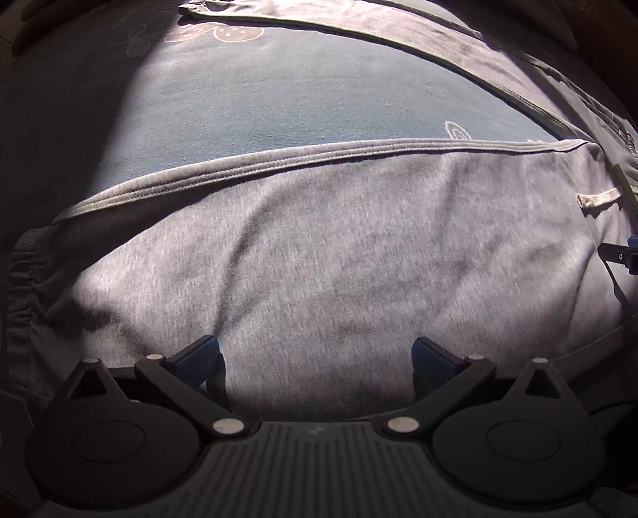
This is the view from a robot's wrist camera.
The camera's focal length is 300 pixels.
For this image, determine the depth of the spot at [558, 322]. Report lengths in m. 0.169 meters.
Which lies at the greater depth: the blue-grey textured bed cover at [299, 88] or the spot at [535, 375]? The blue-grey textured bed cover at [299, 88].
please estimate depth for the spot at [288, 133]
Report lengths in m. 0.203 meters.
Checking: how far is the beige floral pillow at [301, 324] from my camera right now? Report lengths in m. The camera can't see the beige floral pillow from here.
